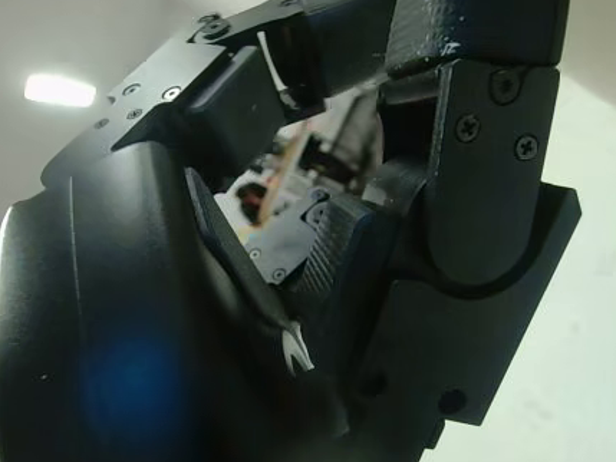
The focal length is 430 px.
**Question:** is the camera less than 4.7 inches away from the spot at (595,386)
Reply YES or NO.
**Answer:** NO

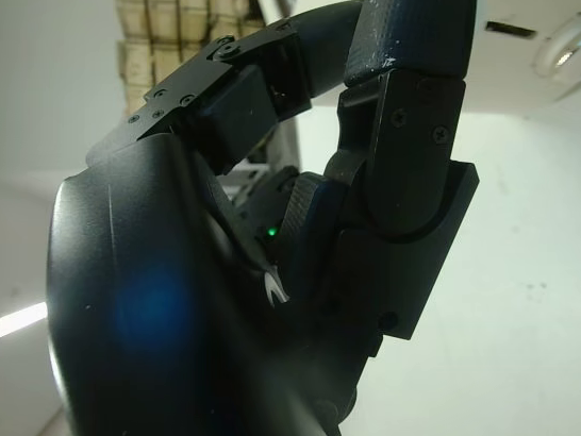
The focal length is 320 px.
**Question:** is the camera less than 6 inches away from the spot at (567,301)
Reply YES or NO.
**Answer:** NO

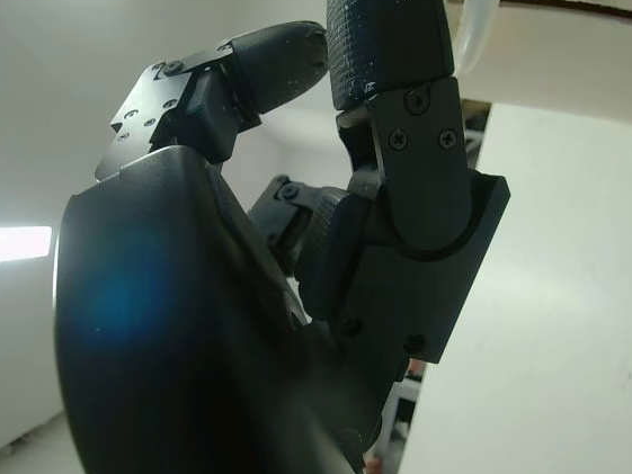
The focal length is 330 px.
**Question:** is the camera less than 2 inches away from the spot at (606,83)
Reply YES or NO.
**Answer:** NO

